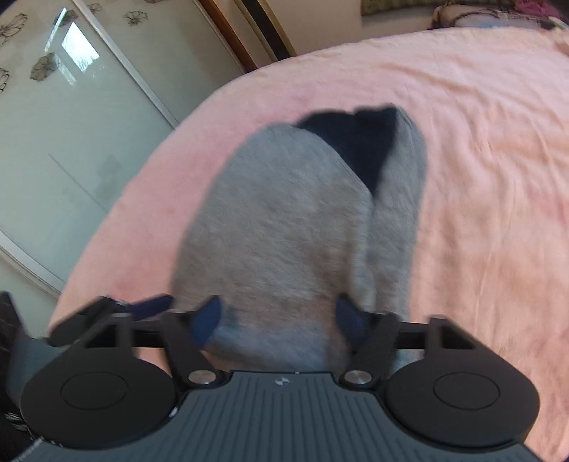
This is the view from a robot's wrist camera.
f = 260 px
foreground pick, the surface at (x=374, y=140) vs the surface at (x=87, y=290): the surface at (x=374, y=140)
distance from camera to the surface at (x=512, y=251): 13 cm
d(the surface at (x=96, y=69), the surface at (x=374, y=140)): 94 cm
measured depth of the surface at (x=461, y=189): 18 cm
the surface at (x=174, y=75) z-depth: 90 cm
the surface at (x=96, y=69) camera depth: 58 cm
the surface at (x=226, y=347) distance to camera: 16 cm
